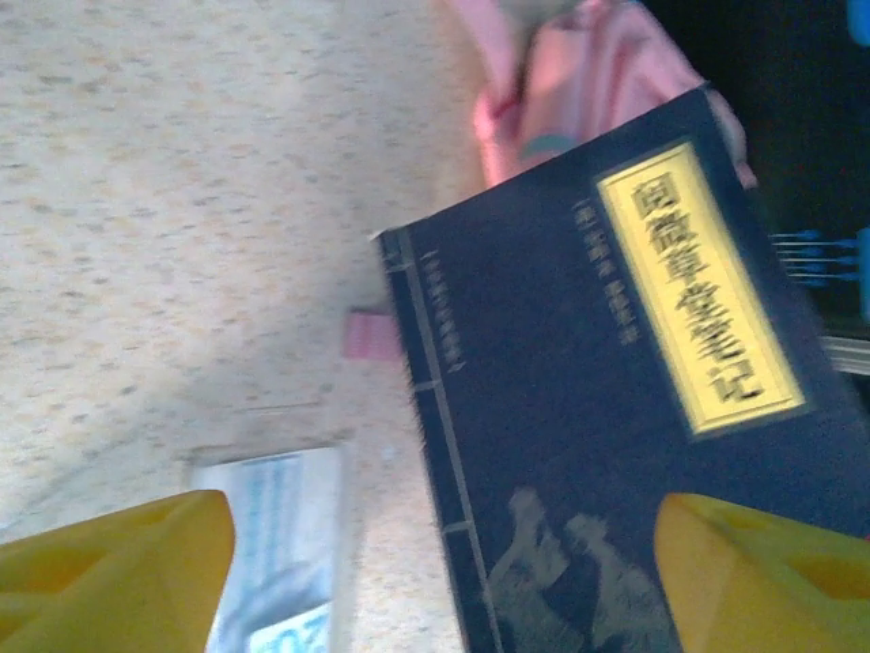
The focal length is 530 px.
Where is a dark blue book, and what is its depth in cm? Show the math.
Location: (615, 353)
Edges: (432, 486), (812, 313)
Apparent span = √((812 − 432)² + (486 − 313)²) = 418 px
Actual span ≈ 13.3 cm
Distance = focal length × actual span / apparent span = 530 × 13.3 / 418 = 16.9 cm
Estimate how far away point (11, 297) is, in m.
0.180
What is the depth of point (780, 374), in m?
0.156
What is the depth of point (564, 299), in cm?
18.6
